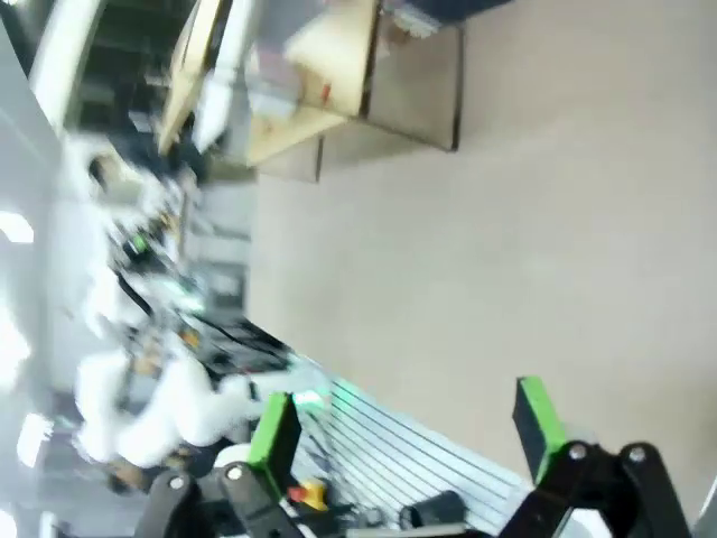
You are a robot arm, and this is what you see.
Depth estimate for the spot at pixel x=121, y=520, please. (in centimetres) It's roughly 310.8 centimeters from the lens.
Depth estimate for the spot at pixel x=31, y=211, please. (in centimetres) It's roughly 382.5 centimeters from the lens.
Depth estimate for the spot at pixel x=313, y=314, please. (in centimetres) It's roughly 84.4 centimeters from the lens.
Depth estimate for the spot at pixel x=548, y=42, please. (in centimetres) It's roughly 38.8 centimeters from the lens.
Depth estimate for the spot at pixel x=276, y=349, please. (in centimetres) It's roughly 263.6 centimeters from the lens.
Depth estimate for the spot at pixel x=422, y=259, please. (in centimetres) It's roughly 57.0 centimeters from the lens.
